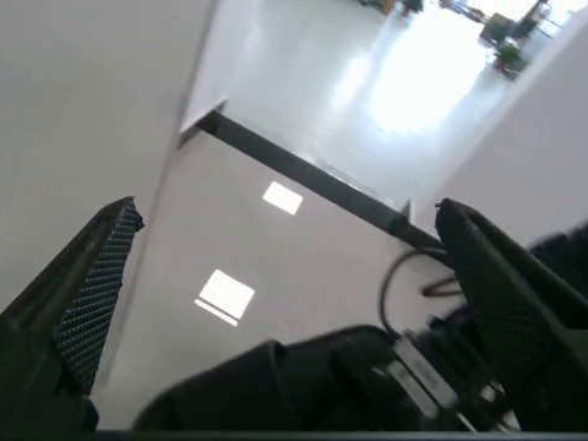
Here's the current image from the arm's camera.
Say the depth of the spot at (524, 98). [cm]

roughly 121.2 cm

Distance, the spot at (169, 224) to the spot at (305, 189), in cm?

roughly 61.6 cm

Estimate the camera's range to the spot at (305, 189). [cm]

roughly 159.0 cm

